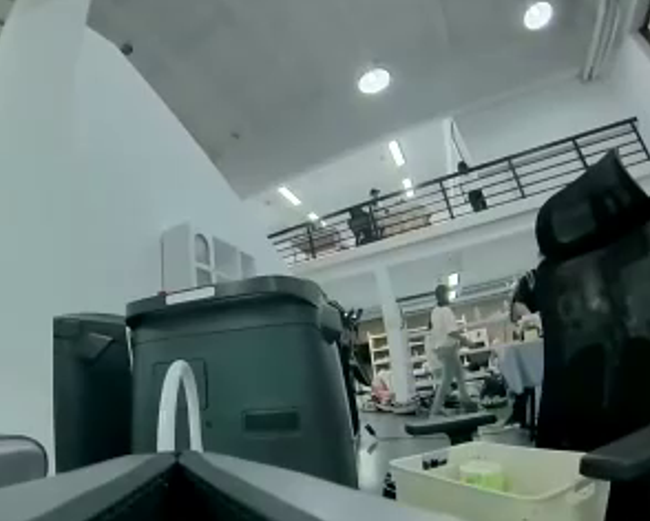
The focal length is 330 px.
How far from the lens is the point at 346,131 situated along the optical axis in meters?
5.893

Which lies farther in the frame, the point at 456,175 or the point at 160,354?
the point at 456,175

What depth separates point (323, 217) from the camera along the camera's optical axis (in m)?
6.170

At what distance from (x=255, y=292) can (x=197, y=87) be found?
205.50 inches

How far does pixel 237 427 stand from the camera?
648 millimetres

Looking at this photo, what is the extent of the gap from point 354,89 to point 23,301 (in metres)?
5.846

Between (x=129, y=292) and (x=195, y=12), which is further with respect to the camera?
(x=195, y=12)

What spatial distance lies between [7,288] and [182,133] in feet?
9.031

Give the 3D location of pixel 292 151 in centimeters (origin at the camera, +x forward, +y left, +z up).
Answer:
(602.6, 50.7, 197.6)

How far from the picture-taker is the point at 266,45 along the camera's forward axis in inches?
173.30

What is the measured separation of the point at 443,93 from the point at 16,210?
633.9cm

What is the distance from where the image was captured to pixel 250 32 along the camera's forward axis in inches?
163.63

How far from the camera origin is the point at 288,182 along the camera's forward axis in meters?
6.385

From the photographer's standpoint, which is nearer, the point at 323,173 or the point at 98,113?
the point at 98,113

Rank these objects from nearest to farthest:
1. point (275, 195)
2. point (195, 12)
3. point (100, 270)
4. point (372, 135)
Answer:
1. point (100, 270)
2. point (195, 12)
3. point (372, 135)
4. point (275, 195)

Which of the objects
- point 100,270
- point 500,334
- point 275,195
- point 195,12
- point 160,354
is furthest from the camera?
point 275,195

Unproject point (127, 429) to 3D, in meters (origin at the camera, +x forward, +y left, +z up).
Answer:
(0.864, 0.604, -0.562)

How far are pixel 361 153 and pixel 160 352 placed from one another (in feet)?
19.727

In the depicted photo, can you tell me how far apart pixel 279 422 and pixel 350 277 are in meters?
5.156

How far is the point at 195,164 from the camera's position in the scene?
2.835 m

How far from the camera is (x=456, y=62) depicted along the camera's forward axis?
5.168 metres

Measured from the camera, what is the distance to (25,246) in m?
0.492

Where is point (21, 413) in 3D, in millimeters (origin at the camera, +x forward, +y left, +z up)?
(395, 529, -289)
